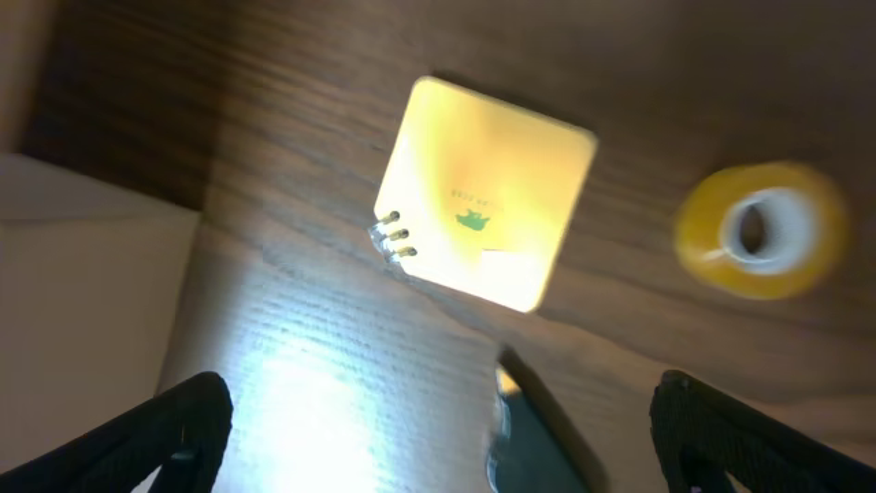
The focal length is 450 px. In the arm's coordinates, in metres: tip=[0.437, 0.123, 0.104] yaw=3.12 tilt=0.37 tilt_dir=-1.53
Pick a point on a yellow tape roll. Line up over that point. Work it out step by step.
Yellow tape roll: pixel (780, 189)
Spot straight below the gripper: (441, 304)
Offset right in the image: about 0.134 m
Offset up in the image: about 0.052 m
Image right, in the arm's axes = (cos(yaw), sin(yaw)) = (cos(3.12), sin(3.12)) = (-1.000, 0.022)
Image up, in the arm's axes = (-sin(yaw), cos(yaw)) = (-0.022, -1.000)
Move = offset right * image right + offset up * image up = 0.134 * (-1.000, 0.022) + 0.052 * (-0.022, -1.000) = (-0.135, -0.049) m
New position = tip + move = (0.437, 0.123) + (-0.135, -0.049) = (0.302, 0.074) m
Distance to move = sqrt((-0.135)^2 + (-0.049)^2) = 0.144 m
Already lined up (within 0.02 m)? 0.144 >= 0.02, so no
